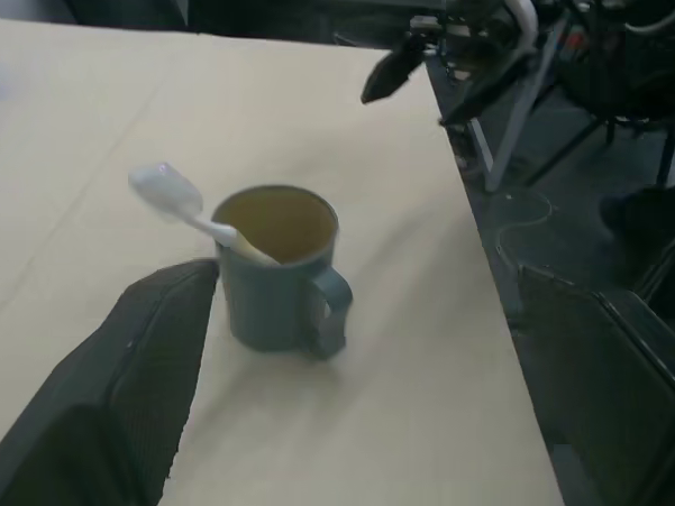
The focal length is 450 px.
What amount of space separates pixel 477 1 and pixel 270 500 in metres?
0.355

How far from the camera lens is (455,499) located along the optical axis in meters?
0.265

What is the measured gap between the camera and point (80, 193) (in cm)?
46.2

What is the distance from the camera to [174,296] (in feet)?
0.250

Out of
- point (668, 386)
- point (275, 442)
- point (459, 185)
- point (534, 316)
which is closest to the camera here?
point (668, 386)

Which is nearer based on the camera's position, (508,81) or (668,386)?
(668,386)

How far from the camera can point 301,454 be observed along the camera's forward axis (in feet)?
0.910

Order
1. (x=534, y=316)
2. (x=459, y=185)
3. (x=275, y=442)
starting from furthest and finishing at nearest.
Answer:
(x=459, y=185)
(x=275, y=442)
(x=534, y=316)

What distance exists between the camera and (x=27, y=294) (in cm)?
35.9

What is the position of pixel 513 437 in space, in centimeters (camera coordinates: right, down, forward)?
(11.8, 12.4, 29.6)

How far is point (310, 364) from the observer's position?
0.323 meters

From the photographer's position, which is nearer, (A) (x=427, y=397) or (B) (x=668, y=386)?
(B) (x=668, y=386)

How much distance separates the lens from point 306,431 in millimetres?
288

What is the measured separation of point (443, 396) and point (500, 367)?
0.182 feet

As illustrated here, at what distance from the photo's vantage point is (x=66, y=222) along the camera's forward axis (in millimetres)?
427

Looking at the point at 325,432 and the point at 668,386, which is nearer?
the point at 668,386

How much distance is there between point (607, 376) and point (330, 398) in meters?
0.252

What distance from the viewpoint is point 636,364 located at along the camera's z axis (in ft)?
0.215

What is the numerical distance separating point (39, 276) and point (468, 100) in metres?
0.377

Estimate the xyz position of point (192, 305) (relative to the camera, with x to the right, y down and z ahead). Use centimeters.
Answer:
(-2.8, 1.0, 8.4)

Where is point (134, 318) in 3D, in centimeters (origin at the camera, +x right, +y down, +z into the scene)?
(-3.2, 1.0, 6.9)

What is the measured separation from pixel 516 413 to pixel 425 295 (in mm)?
116
